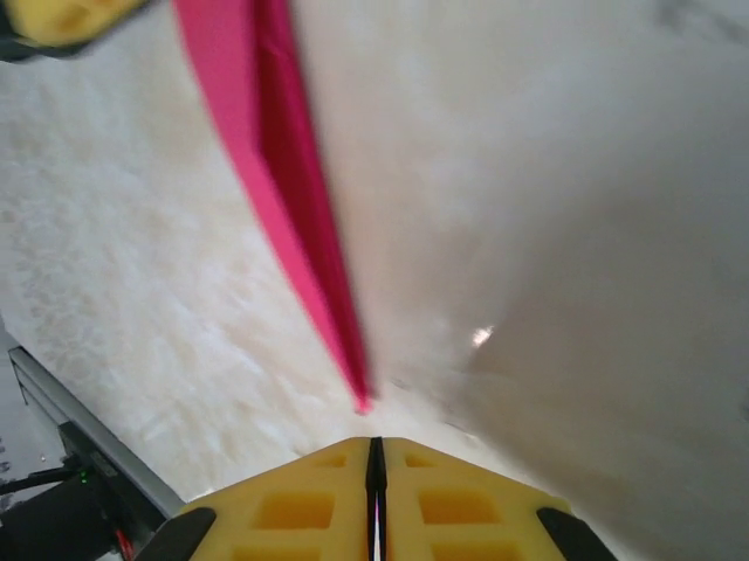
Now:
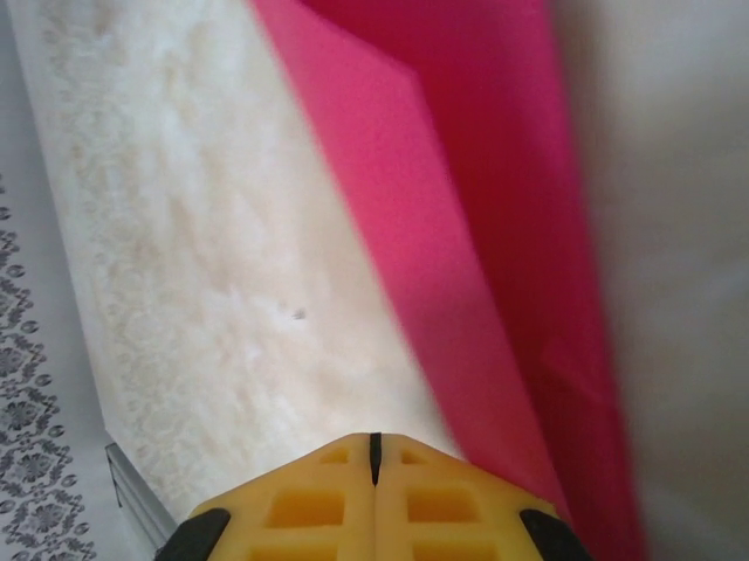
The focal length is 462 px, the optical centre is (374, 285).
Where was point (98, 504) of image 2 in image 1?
[4, 405]
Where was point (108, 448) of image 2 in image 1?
[11, 351]
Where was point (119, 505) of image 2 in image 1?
[26, 403]
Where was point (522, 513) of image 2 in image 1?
on the gripper
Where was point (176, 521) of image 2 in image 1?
[74, 396]
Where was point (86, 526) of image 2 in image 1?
out of view
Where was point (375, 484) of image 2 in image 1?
on the gripper
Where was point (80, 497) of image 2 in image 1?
out of view
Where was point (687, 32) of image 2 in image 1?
out of view
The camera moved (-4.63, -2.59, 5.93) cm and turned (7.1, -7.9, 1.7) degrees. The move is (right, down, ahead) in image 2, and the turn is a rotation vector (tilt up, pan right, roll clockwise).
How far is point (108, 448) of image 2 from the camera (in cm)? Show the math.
Same point in image 1: (11, 351)
Lens distortion: small
With the camera's turn undone = (11, 351) rotated by (-7.1, 7.9, -1.7) degrees = (100, 411)
Disparity in y = 411 − 448 = -37 px
Pixels from centre = 411 − 285 = 126 px
Depth = (focal length × move down − pixels from centre × move ahead) / disparity = (462 × (-2.59) − 126 × 5.93) / (-37) = (-1196.58 − 747.18) / (-37) = -1943.76 / (-37) = 52.5 cm
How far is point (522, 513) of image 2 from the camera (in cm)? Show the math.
Same point in image 1: it moves with the camera, so can't triangulate
Estimated depth ≈ 6.2 cm
